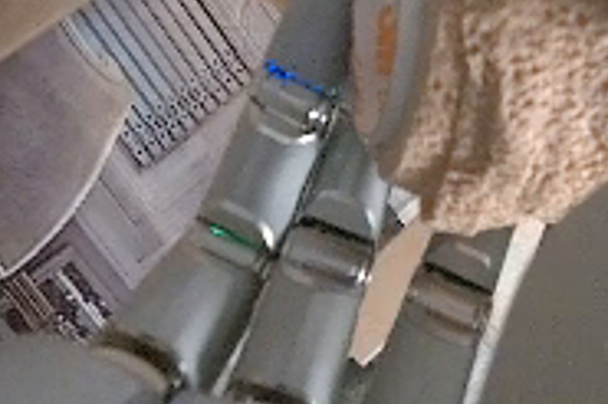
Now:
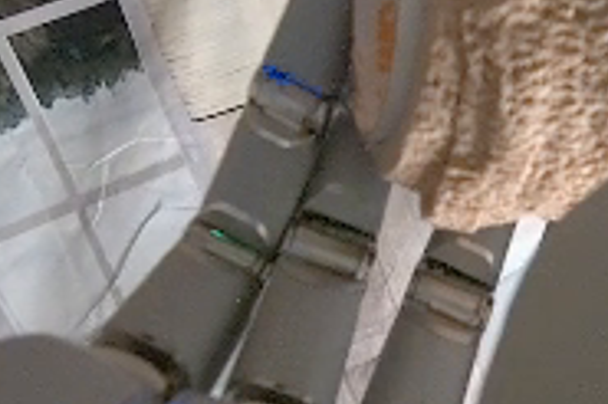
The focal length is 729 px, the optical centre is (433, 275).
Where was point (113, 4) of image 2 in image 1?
hidden
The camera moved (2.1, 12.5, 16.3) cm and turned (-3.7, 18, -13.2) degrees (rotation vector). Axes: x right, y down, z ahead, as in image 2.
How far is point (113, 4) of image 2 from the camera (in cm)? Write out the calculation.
Match in image 1: hidden, so can't triangulate
Depth ≈ 53.7 cm
